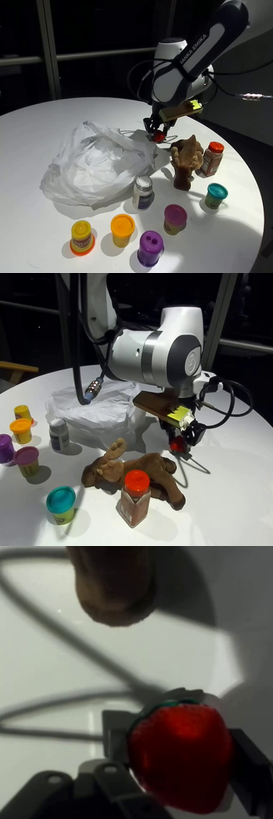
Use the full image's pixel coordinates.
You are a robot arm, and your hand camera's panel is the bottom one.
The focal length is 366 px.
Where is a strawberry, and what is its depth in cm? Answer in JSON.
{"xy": [182, 763], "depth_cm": 14.4}
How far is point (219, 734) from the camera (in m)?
0.147
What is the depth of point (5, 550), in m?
0.159
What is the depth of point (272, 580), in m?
0.149
